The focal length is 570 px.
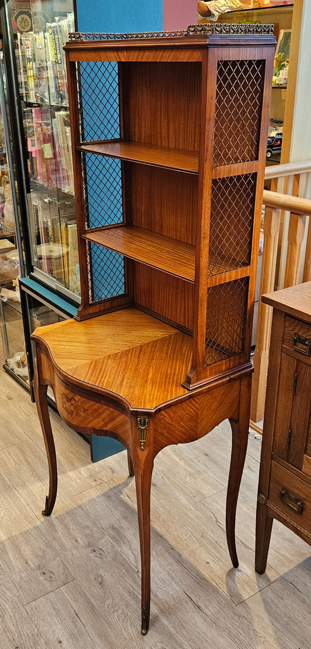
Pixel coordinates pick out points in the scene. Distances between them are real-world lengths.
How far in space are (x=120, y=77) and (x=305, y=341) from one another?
1.06 m

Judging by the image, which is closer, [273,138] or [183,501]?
[183,501]

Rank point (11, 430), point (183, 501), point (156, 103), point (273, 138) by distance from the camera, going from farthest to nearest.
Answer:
1. point (273, 138)
2. point (11, 430)
3. point (183, 501)
4. point (156, 103)

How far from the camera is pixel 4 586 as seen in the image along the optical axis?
1.90m

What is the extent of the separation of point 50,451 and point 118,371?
0.56m

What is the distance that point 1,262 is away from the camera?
3303 millimetres

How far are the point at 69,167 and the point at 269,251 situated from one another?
919mm

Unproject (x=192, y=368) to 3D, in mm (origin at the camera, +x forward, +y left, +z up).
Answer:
(1587, -102, -122)

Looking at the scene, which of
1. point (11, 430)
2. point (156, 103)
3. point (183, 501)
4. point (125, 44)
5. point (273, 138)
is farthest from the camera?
point (273, 138)

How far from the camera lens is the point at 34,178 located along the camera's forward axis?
265 centimetres

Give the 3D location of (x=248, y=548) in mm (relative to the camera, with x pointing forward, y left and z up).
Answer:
(2043, -331, -799)

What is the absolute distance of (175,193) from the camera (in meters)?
1.83

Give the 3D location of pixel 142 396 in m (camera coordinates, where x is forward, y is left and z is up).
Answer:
(1.55, 0.04, -0.20)

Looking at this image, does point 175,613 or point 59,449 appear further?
point 59,449

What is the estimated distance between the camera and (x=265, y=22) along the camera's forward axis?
4109mm

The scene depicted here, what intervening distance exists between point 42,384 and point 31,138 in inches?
47.1

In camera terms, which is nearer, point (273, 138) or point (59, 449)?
point (59, 449)

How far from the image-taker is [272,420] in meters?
1.74

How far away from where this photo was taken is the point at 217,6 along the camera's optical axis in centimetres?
421

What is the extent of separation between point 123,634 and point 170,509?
56cm

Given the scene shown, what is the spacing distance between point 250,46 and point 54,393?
117 cm

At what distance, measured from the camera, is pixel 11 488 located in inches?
92.7

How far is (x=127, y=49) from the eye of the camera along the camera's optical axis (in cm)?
152
